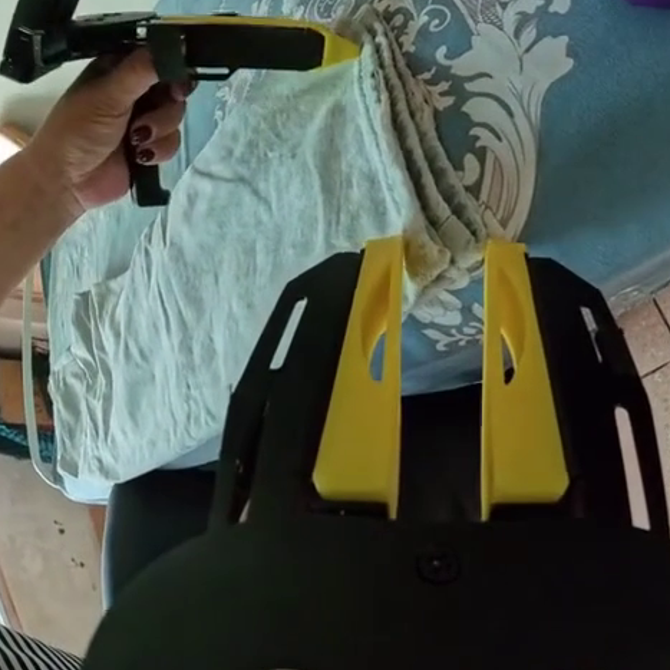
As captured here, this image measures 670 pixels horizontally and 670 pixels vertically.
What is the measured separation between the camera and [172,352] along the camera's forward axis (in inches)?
17.67

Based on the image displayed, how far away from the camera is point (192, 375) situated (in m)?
0.417

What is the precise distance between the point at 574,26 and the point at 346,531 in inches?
10.24

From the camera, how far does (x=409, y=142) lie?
0.225m

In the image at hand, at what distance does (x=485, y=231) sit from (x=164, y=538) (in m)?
0.634

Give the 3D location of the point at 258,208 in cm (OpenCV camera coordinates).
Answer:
(-6.7, -10.2, 32.9)

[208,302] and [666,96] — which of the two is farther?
[208,302]

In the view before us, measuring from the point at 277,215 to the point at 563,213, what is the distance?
0.694ft

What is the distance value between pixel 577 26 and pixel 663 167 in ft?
0.323

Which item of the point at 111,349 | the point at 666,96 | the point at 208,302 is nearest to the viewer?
the point at 666,96

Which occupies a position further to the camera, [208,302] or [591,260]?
[208,302]

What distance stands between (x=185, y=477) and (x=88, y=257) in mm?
571

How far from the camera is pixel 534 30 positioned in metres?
0.173

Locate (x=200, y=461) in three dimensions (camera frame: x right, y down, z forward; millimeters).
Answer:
(-192, 177, 557)

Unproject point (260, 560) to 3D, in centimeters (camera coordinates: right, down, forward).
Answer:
(-1.2, 3.2, 5.5)

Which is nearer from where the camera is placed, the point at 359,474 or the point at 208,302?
the point at 359,474

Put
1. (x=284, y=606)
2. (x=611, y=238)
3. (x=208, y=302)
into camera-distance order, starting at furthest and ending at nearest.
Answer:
(x=208, y=302), (x=611, y=238), (x=284, y=606)

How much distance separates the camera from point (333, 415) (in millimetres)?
77

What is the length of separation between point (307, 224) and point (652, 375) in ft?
2.397

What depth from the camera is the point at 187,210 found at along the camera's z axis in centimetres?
42.0

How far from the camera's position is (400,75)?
0.237 m

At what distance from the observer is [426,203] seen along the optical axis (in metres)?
0.214

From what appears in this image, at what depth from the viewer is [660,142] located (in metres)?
0.146
